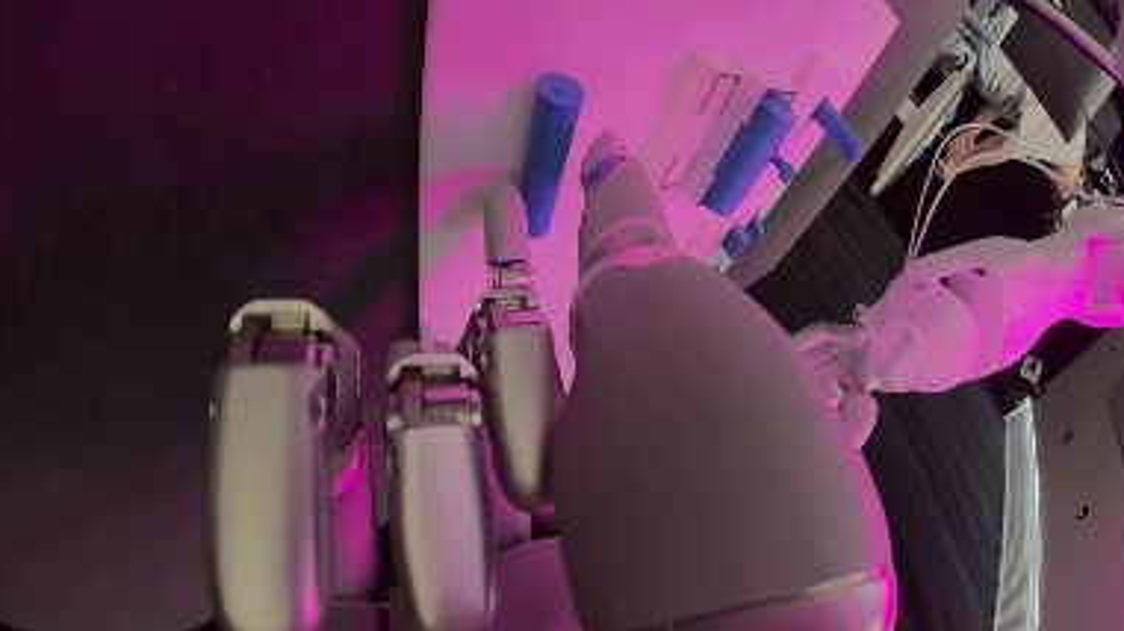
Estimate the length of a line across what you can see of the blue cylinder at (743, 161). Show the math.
Physical span ≈ 6.2 cm
Edge pixels: (711, 210), (787, 97)
Span in pixels = √((787 − 711)² + (210 − 97)²) = 136 px
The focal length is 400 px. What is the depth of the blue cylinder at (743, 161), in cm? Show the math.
Depth = focal length × physical span ÷ span in pixels = 400 × 6.2 ÷ 136 = 18.2 cm
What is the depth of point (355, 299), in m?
0.129
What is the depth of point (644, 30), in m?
0.123
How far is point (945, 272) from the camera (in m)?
0.294
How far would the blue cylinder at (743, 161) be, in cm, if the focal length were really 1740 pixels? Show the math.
Depth = focal length × physical span ÷ span in pixels = 1740 × 6.2 ÷ 136 = 79.3 cm
